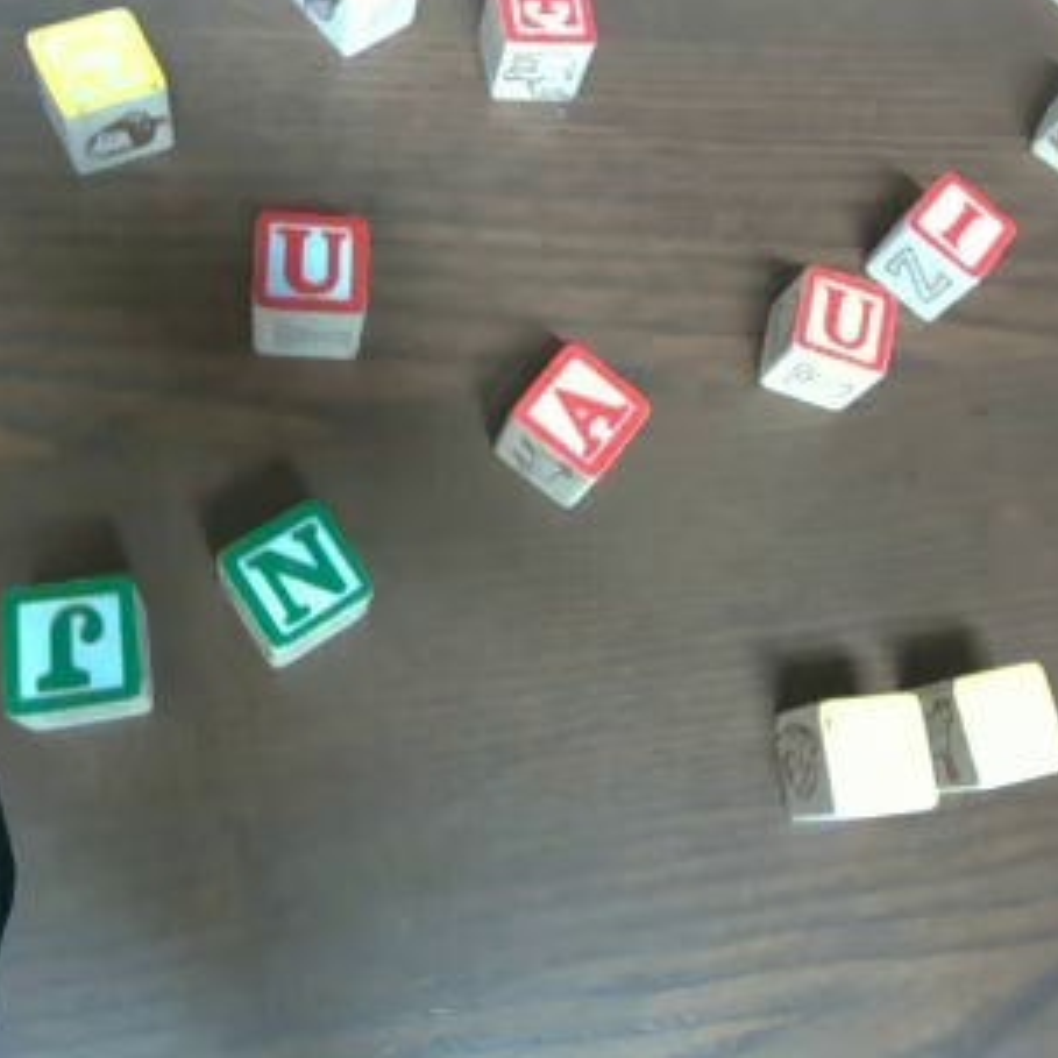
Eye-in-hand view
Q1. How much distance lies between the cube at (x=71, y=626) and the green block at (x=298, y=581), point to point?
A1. 53 mm

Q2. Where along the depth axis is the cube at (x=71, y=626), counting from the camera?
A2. 265 mm

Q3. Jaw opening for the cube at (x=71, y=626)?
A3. 33 mm

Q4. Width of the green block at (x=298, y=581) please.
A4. 31 mm

